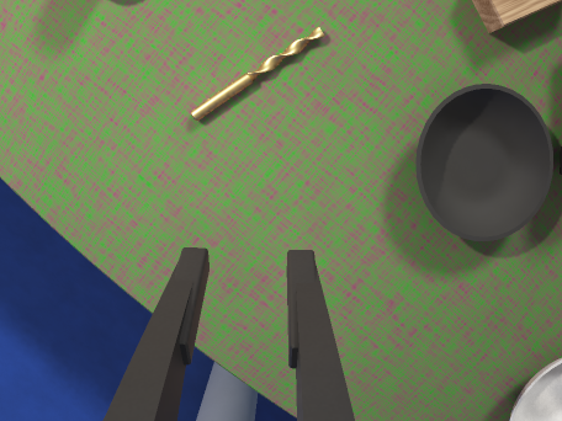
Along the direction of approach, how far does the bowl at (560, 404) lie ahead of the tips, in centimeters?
Roughly 8.2 cm.
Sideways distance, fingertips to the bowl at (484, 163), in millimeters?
146 mm to the right.
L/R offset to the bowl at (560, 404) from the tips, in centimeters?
25.7 cm to the right.
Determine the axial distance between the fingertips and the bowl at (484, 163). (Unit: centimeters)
Roughly 15.4 cm.
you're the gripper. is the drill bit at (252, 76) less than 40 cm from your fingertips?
Yes.
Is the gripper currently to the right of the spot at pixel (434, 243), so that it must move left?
No.
